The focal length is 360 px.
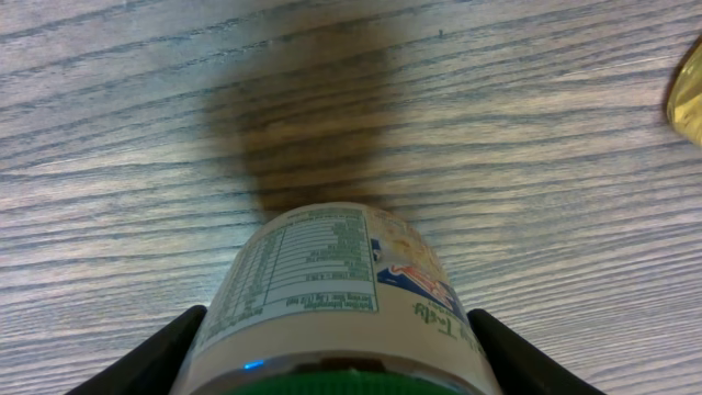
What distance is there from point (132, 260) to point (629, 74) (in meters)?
0.187

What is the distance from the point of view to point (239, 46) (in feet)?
0.337

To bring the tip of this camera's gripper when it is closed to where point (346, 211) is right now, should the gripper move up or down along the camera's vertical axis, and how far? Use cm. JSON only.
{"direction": "up", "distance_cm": 3.0}

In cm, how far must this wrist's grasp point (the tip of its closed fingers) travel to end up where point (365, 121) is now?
6.3

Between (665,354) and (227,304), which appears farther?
(665,354)

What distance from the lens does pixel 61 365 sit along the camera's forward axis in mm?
156

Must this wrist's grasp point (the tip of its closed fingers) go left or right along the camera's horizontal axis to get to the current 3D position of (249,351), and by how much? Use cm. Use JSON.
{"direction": "left", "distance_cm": 1.7}

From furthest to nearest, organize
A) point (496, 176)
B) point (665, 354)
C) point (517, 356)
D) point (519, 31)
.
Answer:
point (665, 354) → point (496, 176) → point (519, 31) → point (517, 356)

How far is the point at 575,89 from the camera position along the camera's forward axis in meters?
0.117

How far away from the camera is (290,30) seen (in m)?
0.102

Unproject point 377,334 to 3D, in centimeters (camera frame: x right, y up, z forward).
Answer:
(0.5, -2.5, 6.4)

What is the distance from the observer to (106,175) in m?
0.117

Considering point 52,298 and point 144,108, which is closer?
point 144,108

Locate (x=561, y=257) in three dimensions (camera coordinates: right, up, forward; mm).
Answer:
(92, -26, 152)

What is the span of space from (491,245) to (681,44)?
0.090 metres

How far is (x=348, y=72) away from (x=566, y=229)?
110 millimetres

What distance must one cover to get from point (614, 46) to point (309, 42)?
0.097 meters

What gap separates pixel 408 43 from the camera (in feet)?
0.348

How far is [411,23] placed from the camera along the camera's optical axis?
0.104 m

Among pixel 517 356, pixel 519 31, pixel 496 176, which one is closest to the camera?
pixel 517 356

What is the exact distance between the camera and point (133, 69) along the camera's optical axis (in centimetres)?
10.3

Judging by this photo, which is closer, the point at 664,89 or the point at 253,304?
the point at 253,304

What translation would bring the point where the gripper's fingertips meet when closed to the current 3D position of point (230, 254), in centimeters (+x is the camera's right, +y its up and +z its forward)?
(-4.5, 1.3, 4.1)

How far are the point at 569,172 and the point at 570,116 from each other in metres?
0.022

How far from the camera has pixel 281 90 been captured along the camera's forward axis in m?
0.109

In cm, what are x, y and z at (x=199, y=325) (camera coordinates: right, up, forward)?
(-3.5, -3.0, 8.2)

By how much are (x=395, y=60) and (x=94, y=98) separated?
3.59 inches
